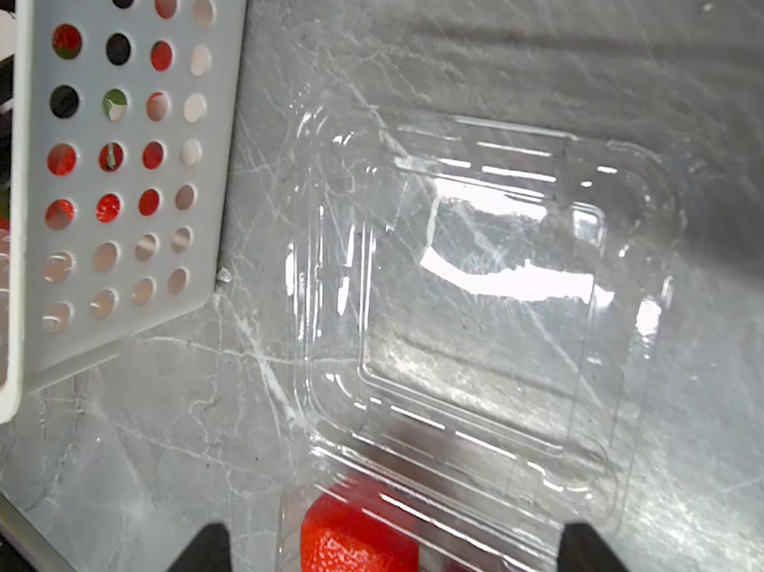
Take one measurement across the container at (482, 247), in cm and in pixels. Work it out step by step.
Real size ≈ 11.5 cm
Edges: (308, 421), (634, 453)
Size in pixels = sqrt((634 - 308)^2 + (453 - 421)^2) = 328 px
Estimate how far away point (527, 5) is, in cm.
15.7
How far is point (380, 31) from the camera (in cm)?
18.0
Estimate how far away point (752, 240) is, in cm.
13.9
